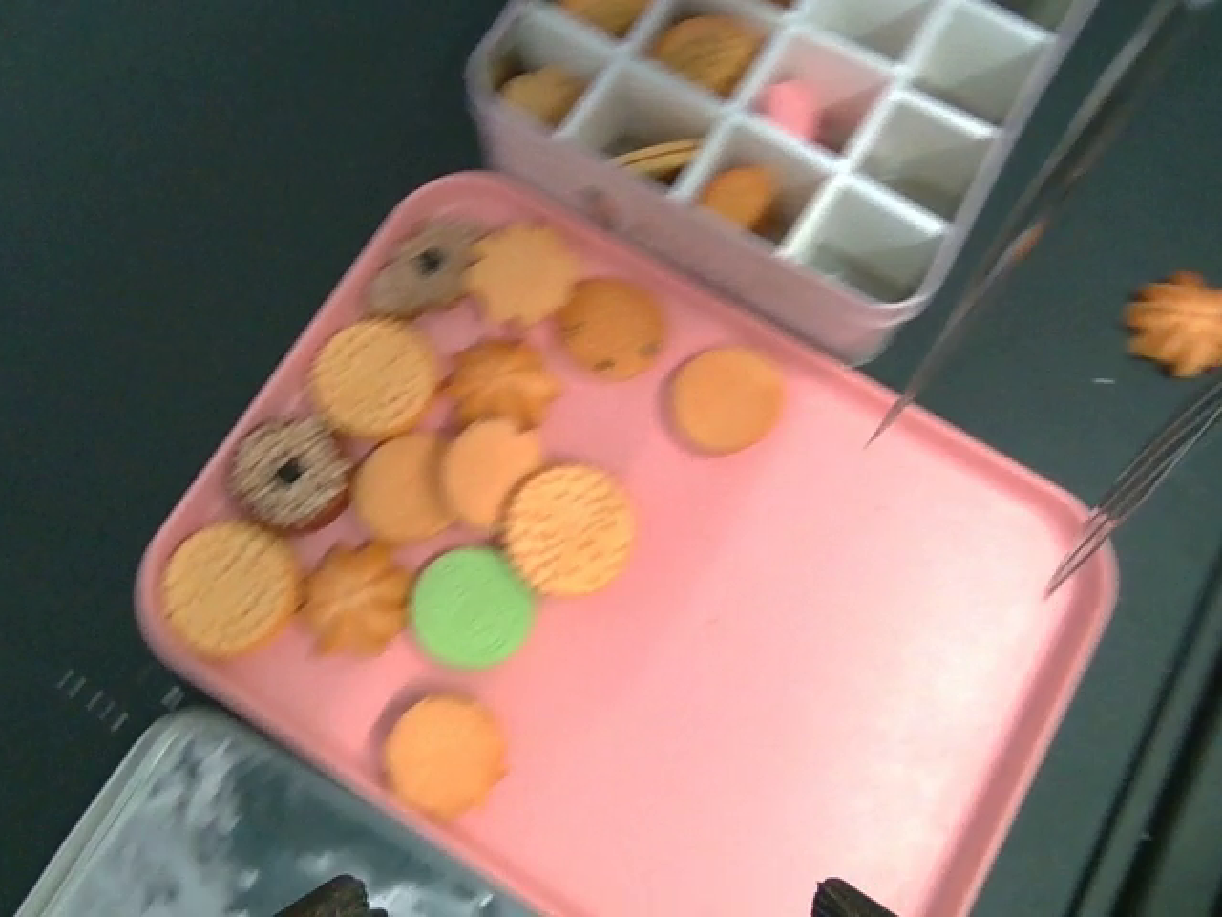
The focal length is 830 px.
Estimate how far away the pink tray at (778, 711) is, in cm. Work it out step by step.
Actual size ≈ 30.8 cm
Opposite edges: (261, 392), (1010, 820)
Apparent size = √((1010 - 261)² + (820 - 392)²) = 863 px
Depth = focal length · actual size / apparent size = 830 · 30.8 / 863 = 29.6 cm
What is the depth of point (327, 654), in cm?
29.8
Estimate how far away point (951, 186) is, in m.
0.318
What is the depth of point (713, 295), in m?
0.325
